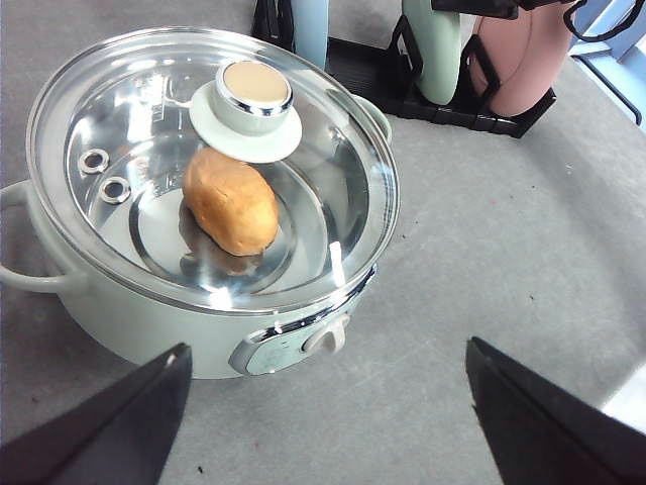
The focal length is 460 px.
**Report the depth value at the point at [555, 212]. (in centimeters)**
Looks like 63.4 cm.

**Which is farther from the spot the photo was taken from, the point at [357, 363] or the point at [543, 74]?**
The point at [543, 74] is the farther one.

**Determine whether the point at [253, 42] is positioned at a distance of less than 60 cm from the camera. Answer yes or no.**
Yes.

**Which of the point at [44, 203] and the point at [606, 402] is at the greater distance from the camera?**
The farther one is the point at [606, 402].

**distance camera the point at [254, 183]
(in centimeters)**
It's roughly 35.2 cm from the lens.

